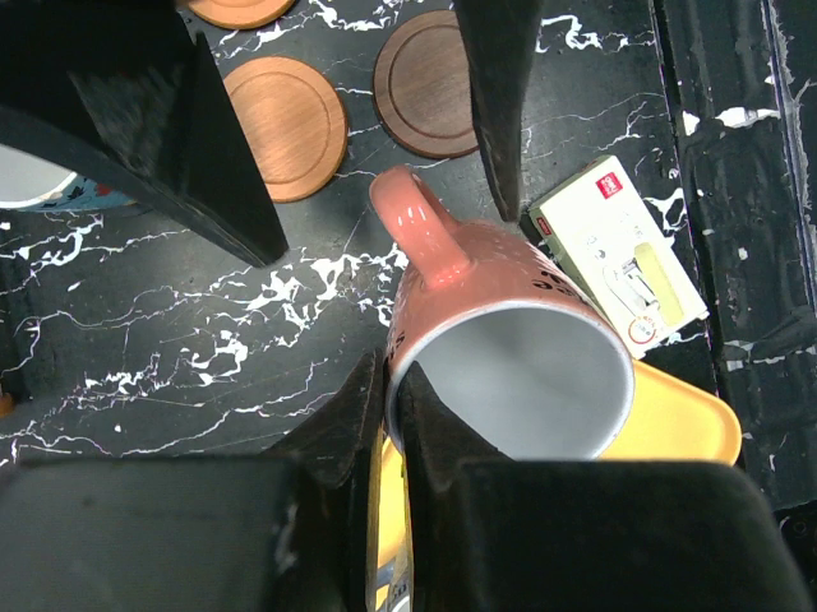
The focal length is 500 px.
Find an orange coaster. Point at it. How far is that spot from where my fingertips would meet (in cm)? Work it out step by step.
Where the fingertips would meet: pixel (393, 372), depth ~ 14.9 cm
Orange coaster: pixel (290, 114), depth ~ 31.6 cm
Forward = object depth - fingertip depth = 31.6 - 14.9 = 16.7 cm
Right of the fingertips ~ -6.7 cm
Down from the fingertips ~ -14.2 cm
Total distance = sqrt(forward**2 + right**2 + down**2) = sqrt(16.7**2 + (-6.7)**2 + (-14.2)**2) = 22.9 cm
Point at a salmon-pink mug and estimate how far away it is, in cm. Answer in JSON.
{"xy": [508, 341], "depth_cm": 18.1}
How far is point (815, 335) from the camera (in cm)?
33.9
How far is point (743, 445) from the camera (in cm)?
35.0
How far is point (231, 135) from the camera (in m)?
0.153
